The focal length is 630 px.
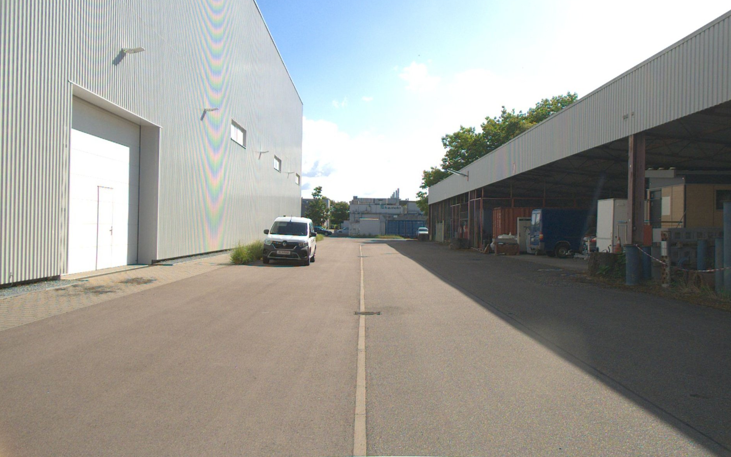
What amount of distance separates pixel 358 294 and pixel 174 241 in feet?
33.5

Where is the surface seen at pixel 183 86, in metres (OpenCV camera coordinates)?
(-6.82, -5.06, 23.55)

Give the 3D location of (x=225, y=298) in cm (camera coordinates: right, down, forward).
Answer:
(-289, 138, 1300)

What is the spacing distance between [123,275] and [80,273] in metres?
1.07

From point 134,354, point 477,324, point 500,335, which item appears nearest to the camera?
point 134,354

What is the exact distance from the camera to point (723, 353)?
7.49 metres

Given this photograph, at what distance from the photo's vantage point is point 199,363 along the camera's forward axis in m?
6.94

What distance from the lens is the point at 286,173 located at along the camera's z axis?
184ft

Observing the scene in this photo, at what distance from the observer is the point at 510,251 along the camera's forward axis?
33457 millimetres

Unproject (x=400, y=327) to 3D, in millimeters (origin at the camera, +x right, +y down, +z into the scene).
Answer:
(555, 1487, 9891)

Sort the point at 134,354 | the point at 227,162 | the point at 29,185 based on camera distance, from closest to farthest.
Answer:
the point at 134,354, the point at 29,185, the point at 227,162

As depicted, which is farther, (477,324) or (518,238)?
(518,238)

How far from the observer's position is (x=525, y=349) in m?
7.84

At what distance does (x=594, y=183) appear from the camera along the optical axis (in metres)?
48.0

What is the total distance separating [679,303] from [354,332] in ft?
22.2

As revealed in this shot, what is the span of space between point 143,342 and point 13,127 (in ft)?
21.8

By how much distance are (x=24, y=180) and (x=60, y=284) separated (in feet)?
7.77

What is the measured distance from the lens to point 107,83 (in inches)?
656

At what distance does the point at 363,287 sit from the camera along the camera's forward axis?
1674cm

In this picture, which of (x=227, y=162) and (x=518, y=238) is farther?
(x=518, y=238)

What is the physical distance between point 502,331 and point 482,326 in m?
0.52

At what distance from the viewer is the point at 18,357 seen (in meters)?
6.84

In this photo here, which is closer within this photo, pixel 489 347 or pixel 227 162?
pixel 489 347
